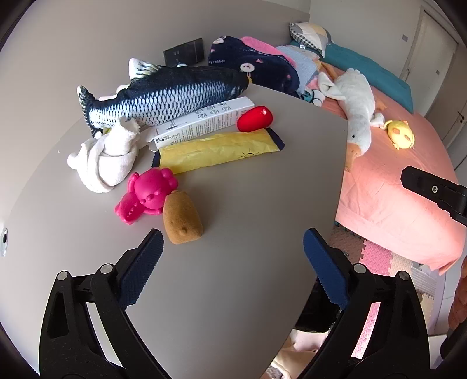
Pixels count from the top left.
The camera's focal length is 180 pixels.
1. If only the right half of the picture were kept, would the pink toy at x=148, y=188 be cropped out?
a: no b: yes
b: yes
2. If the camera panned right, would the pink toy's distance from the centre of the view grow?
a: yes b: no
a: yes
